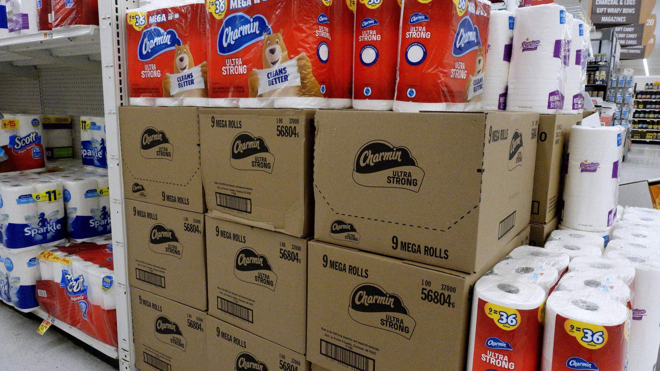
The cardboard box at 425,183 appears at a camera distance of 99.5 cm.
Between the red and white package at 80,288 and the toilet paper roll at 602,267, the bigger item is the red and white package.
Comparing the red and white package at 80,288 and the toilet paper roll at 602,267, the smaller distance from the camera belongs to the toilet paper roll.
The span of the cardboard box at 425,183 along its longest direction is 42.1 cm.
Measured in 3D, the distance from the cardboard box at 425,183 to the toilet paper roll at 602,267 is 41.6 cm.
